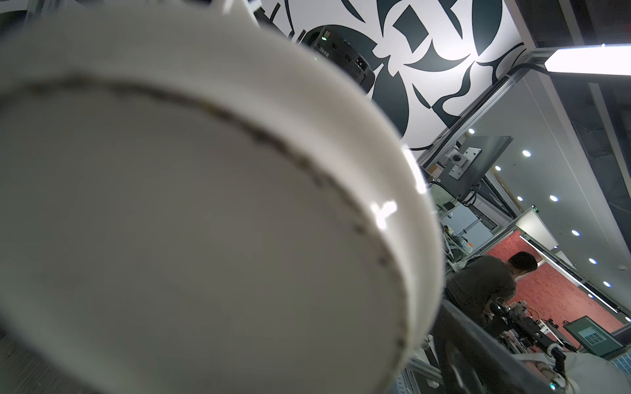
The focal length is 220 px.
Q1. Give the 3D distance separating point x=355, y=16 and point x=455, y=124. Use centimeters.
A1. 48.9 cm

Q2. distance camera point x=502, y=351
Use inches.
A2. 2.6 in

